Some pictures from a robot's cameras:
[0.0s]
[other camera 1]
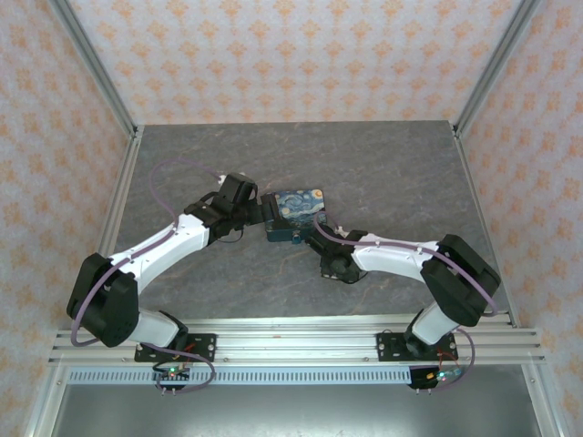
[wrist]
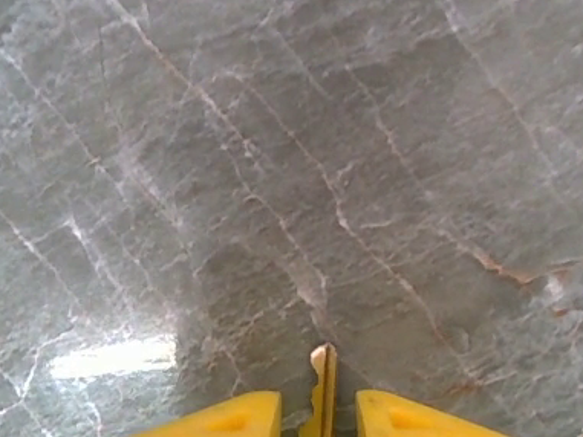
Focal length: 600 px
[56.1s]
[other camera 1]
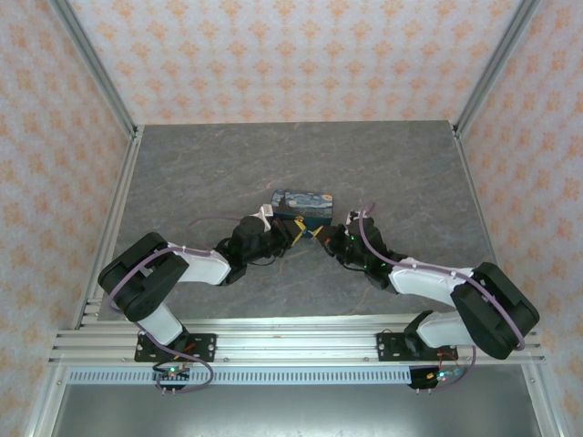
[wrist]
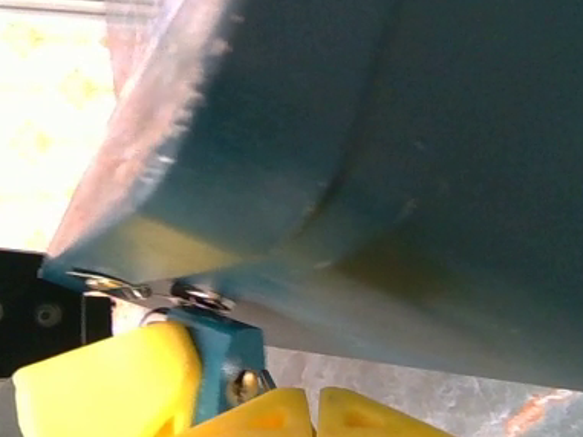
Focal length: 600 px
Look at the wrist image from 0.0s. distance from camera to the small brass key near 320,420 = 9 cm
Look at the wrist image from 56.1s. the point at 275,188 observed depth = 6 cm
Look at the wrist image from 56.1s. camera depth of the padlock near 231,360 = 12 cm
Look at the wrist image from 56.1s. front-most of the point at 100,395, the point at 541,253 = the point at 541,253
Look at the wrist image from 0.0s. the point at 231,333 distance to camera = 9 cm
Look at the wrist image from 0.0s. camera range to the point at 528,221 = 8 cm
